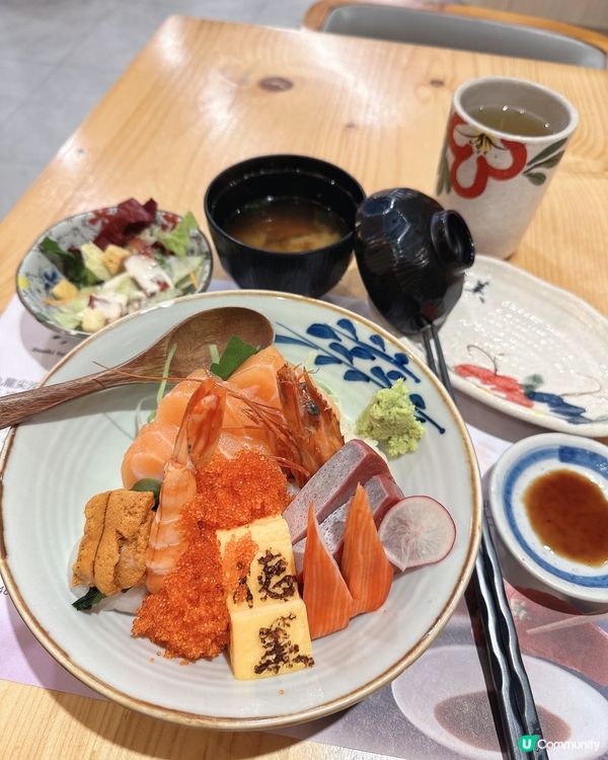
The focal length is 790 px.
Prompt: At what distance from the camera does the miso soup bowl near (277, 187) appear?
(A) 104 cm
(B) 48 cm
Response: B

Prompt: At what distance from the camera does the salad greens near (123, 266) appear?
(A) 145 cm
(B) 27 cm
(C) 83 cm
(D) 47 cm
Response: D

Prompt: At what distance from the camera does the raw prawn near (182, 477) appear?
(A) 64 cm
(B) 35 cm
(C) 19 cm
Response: B

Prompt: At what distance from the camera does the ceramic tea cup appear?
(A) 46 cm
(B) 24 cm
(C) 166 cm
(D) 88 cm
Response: A

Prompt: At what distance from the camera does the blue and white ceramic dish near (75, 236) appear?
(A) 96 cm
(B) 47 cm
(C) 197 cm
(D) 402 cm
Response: B

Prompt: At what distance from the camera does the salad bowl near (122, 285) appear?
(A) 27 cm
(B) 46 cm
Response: B

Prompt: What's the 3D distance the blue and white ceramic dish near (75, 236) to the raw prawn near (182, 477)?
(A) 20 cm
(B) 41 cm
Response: A

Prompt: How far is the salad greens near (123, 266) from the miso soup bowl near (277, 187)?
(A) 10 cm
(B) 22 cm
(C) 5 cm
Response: A

